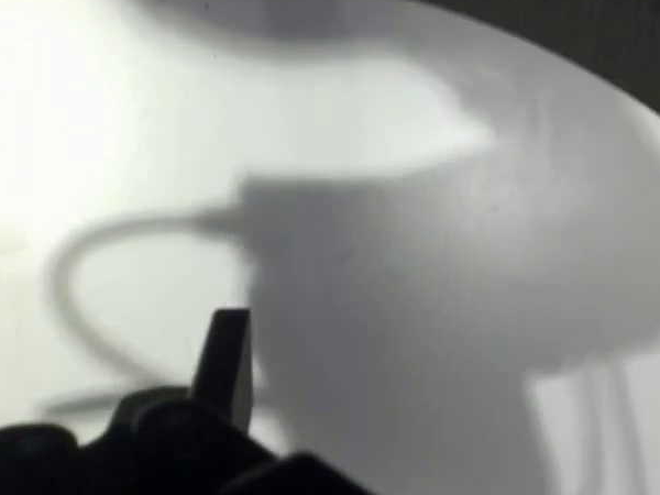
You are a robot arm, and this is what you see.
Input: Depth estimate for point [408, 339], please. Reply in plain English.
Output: Looking through the camera, point [408, 339] is about 471 mm away.
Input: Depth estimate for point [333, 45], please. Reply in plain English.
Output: Looking through the camera, point [333, 45] is about 437 mm away.
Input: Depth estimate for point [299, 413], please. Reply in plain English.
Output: Looking through the camera, point [299, 413] is about 461 mm away.
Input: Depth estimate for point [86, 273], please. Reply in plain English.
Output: Looking through the camera, point [86, 273] is about 426 mm away.
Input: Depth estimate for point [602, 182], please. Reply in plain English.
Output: Looking through the camera, point [602, 182] is about 477 mm away.
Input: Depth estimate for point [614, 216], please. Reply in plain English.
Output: Looking through the camera, point [614, 216] is about 481 mm away.
